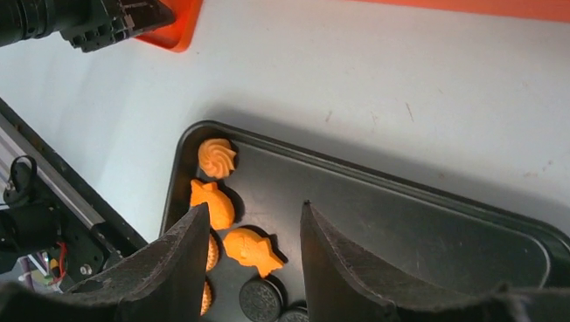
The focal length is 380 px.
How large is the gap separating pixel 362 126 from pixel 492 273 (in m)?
0.15

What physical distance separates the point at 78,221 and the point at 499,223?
1.477 feet

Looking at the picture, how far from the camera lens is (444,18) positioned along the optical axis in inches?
11.77

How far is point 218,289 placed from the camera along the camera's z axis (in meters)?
0.39

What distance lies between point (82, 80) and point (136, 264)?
1.445 ft

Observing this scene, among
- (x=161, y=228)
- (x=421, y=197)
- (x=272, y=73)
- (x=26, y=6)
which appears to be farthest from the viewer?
(x=161, y=228)

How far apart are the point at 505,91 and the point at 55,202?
503 millimetres

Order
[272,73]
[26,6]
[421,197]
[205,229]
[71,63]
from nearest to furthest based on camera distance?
1. [205,229]
2. [26,6]
3. [421,197]
4. [272,73]
5. [71,63]

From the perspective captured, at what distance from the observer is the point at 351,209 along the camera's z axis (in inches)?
13.20

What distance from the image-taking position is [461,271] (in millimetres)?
307

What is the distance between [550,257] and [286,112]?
0.23 metres

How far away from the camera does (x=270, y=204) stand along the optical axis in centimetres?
36.4

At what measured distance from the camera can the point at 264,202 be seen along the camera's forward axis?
0.37 metres

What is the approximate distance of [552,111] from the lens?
0.914ft

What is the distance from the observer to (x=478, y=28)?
0.955 ft

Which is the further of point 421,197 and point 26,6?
point 421,197

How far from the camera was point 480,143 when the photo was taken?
0.30m

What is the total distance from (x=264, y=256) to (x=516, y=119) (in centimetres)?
23.7

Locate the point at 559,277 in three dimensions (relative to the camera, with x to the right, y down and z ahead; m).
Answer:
(0.195, 0.084, 0.279)

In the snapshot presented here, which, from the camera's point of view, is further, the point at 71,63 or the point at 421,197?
the point at 71,63

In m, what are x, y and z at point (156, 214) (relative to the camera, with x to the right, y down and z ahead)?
(-0.147, 0.061, 0.420)

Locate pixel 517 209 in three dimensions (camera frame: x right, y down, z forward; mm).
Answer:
(172, 37, 291)

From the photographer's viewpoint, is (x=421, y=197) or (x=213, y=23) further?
(x=213, y=23)
